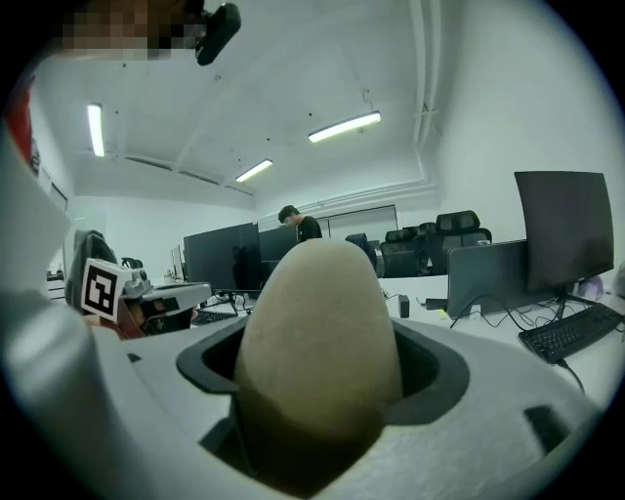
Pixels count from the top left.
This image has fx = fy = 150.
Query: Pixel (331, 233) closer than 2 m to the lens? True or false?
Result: false
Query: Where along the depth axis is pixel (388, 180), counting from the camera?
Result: It's 2.97 m away.
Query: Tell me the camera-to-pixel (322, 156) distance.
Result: 3.53 m or so.
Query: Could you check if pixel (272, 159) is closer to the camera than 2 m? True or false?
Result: false
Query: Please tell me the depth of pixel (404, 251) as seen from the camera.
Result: 1.90 m or so.
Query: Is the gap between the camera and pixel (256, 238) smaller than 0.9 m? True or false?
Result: true
